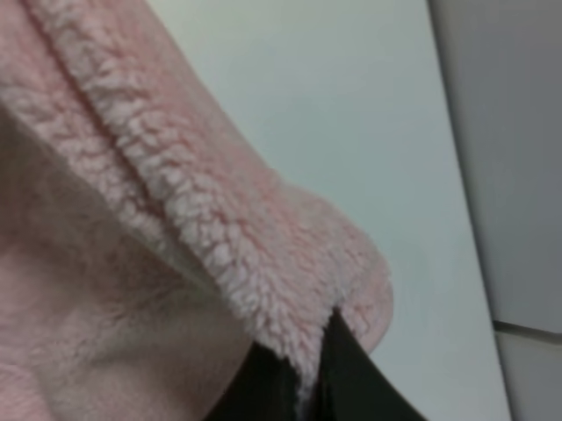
[INFO] the surface at (549, 364) observed depth: 27.6 cm
[INFO] camera depth of the surface at (226, 106): 24.1 cm
[INFO] less depth (the surface at (225, 82) vs the surface at (501, 351)): the surface at (225, 82)
[INFO] the surface at (469, 73) camera range: 27.7 cm
[INFO] the surface at (469, 305) camera range: 30.2 cm
[INFO] the surface at (493, 211) depth estimate: 28.5 cm
